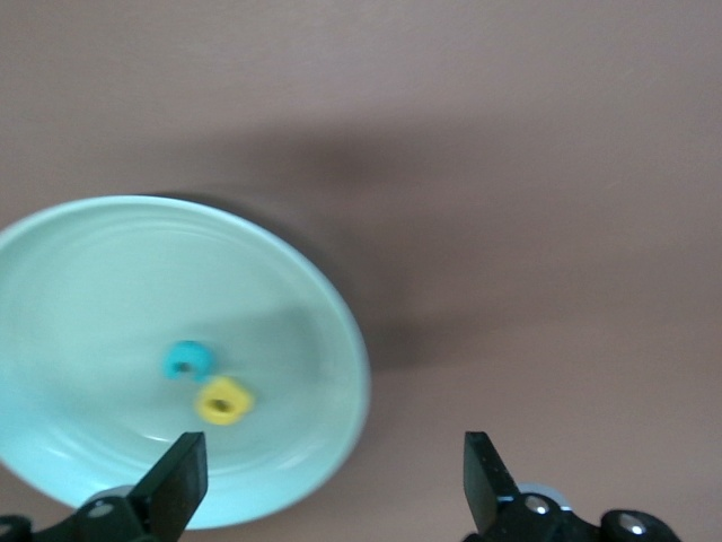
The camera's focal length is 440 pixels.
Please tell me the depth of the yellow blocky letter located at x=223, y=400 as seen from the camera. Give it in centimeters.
24.5 centimeters.

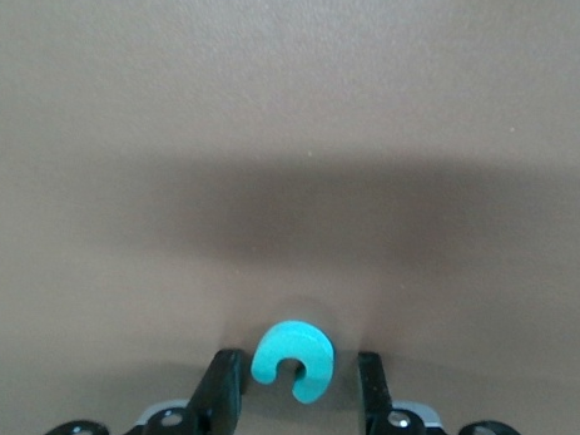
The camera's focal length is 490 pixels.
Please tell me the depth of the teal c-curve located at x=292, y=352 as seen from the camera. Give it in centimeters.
15.1 centimeters.

